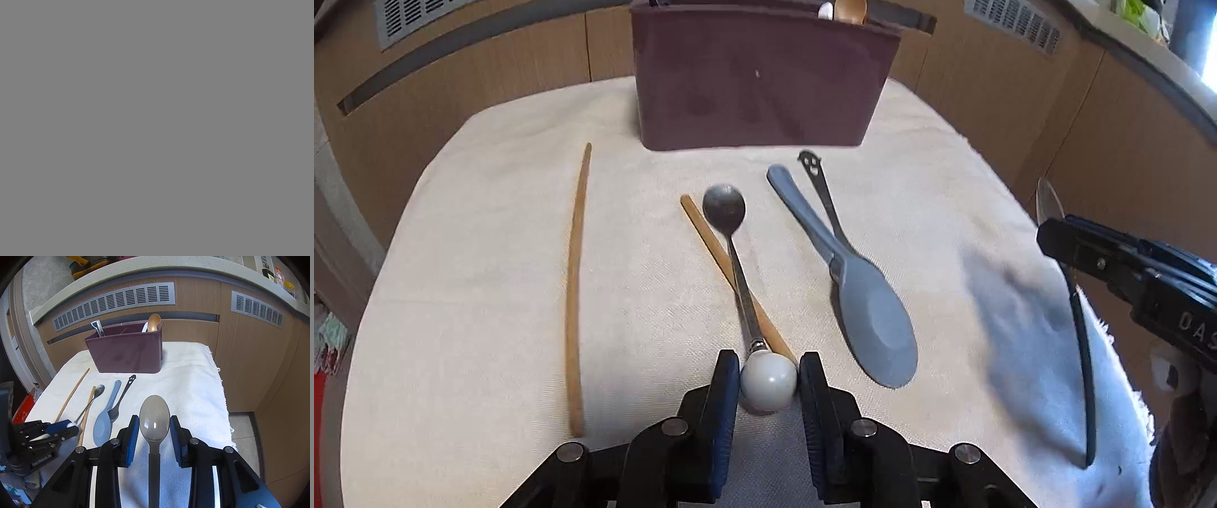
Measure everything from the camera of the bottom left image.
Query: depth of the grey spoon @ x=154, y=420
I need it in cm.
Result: Around 12.1 centimetres.
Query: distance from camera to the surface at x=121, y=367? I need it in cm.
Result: It's about 28.1 centimetres away.
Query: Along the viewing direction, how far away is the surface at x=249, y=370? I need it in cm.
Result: It's 40.7 centimetres away.
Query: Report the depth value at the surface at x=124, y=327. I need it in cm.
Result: Maybe 27.5 centimetres.
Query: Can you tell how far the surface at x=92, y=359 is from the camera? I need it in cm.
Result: Approximately 37.8 centimetres.
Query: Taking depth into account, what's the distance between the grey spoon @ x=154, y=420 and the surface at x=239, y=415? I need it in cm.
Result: Around 86.5 centimetres.
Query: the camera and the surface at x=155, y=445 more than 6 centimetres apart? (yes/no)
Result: Yes
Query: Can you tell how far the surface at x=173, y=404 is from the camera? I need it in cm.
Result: Close to 20.5 centimetres.
